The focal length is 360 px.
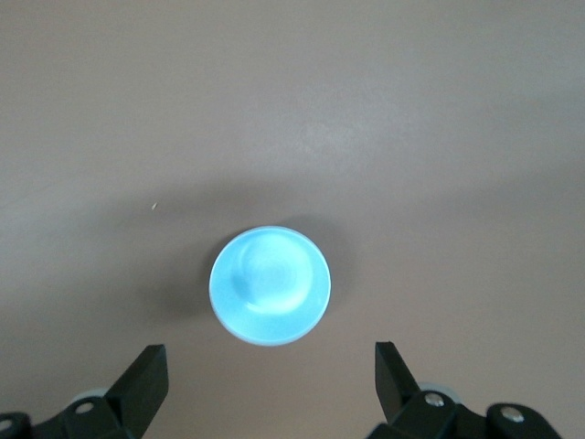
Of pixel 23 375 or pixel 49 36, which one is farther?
pixel 23 375

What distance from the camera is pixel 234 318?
0.380m

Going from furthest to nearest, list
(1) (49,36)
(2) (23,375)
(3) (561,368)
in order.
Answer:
(3) (561,368) → (2) (23,375) → (1) (49,36)

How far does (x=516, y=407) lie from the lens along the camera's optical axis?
0.317 ft

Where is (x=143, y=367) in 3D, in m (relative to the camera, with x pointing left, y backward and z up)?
(0.056, -0.129, -0.054)

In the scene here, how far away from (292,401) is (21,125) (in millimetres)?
423

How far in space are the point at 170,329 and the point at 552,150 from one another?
0.478 meters

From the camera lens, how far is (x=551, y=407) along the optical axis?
0.436 metres

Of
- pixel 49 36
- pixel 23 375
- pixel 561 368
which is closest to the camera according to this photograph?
pixel 49 36

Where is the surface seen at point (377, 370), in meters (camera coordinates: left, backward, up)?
(-0.034, -0.147, -0.063)

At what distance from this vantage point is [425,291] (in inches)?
16.13

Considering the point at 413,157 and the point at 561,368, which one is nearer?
the point at 413,157

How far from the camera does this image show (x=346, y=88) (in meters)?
0.377

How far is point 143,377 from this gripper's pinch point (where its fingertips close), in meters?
0.058

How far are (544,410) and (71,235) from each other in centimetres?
59.6

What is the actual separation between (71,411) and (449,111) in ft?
1.339

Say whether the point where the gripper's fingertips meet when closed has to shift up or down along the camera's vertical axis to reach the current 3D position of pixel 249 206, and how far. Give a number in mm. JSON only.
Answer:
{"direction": "up", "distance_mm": 76}

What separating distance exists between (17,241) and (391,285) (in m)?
0.414

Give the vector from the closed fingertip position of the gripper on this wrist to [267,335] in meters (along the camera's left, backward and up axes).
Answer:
(0.018, -0.209, -0.061)

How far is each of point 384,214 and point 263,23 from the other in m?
0.241

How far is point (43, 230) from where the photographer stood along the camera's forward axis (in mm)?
377

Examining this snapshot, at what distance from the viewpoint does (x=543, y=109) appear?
1.285 feet

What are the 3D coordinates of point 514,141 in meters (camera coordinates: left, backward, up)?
(-0.247, -0.394, 0.090)

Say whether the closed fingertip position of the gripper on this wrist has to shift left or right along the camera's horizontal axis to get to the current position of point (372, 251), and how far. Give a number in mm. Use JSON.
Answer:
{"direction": "right", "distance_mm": 99}

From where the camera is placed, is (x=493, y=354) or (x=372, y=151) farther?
(x=493, y=354)

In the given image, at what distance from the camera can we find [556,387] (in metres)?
0.433

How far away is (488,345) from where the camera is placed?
0.422m
